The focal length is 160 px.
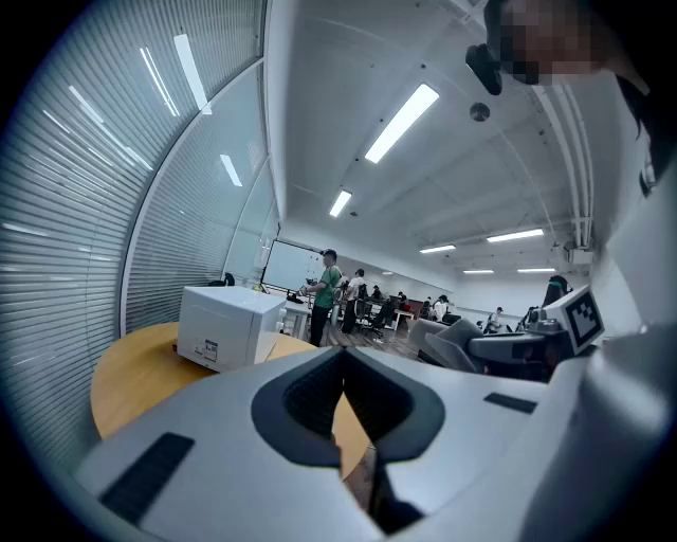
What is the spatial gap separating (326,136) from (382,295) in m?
4.438

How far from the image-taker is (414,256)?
515.3 cm

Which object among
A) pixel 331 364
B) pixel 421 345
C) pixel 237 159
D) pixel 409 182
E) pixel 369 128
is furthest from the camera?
pixel 409 182

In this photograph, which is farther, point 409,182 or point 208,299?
point 409,182

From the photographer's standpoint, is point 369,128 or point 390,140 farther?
point 369,128

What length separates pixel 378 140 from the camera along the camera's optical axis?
1.537 m

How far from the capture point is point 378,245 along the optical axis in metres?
4.945

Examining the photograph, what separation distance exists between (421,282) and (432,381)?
5801mm

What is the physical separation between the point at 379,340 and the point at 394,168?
3868mm

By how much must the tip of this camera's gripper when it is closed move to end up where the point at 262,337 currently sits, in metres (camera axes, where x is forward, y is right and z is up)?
(0.359, -0.260, -0.166)

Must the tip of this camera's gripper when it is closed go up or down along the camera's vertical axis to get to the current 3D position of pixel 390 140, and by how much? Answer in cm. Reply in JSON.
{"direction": "up", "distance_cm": 154.2}

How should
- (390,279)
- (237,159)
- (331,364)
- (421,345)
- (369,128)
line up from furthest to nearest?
(390,279)
(369,128)
(237,159)
(421,345)
(331,364)

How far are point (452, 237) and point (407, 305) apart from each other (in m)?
2.610

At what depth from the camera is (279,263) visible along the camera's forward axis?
294.5 cm

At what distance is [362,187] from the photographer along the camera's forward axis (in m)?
3.371

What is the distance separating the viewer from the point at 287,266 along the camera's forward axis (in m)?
2.978

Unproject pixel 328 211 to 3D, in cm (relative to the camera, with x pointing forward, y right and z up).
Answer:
(459.5, -35.2, 176.5)

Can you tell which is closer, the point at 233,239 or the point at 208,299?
the point at 208,299

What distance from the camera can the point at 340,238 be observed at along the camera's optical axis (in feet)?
15.315

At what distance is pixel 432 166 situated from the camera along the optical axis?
2.268 m

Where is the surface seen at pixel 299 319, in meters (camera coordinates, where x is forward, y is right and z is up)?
(1.935, -0.509, -0.620)

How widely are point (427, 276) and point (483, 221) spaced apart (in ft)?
8.549

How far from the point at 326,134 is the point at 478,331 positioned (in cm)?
303.4

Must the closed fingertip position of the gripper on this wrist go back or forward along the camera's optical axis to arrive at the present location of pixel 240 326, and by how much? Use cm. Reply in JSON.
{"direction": "forward", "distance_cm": 30.7}

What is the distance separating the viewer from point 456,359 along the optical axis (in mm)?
173

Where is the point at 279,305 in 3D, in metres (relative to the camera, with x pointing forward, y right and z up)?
(0.695, -0.276, -0.161)

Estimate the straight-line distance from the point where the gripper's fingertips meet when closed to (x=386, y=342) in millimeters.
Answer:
4236
